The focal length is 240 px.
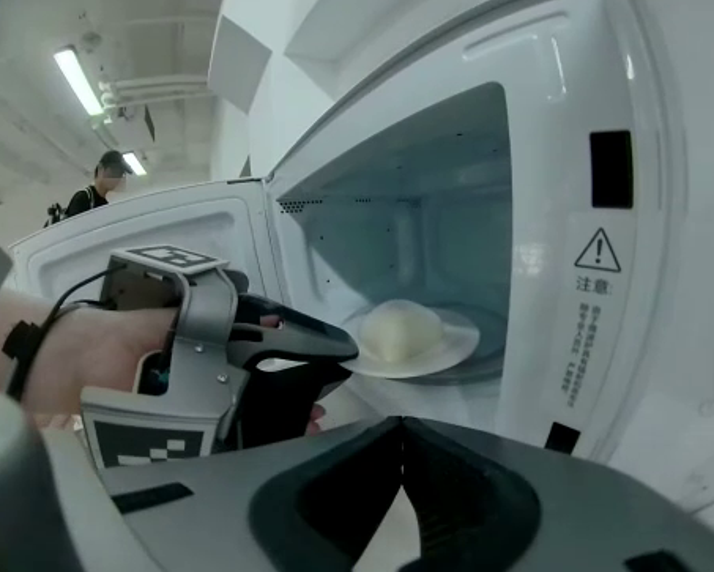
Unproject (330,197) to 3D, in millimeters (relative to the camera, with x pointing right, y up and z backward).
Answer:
(-38, 118, -317)

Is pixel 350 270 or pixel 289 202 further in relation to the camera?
pixel 350 270

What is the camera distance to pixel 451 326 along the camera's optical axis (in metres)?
0.217

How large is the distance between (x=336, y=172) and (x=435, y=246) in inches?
10.57

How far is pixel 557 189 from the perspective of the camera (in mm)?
53

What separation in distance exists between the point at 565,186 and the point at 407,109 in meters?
0.075

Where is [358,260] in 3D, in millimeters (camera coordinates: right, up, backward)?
(2, 40, -384)

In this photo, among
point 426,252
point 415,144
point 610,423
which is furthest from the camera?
point 426,252

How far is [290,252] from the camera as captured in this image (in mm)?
304

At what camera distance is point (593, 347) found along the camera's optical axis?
0.050 metres

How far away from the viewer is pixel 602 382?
0.047m

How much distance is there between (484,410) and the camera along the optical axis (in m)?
0.135

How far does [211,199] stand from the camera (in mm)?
256

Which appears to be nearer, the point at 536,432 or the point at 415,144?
the point at 536,432

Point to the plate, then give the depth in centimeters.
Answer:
(453, 347), 18.9 centimeters

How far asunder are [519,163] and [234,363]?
184mm

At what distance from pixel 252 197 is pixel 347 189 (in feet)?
0.384

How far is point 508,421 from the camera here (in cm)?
8.6
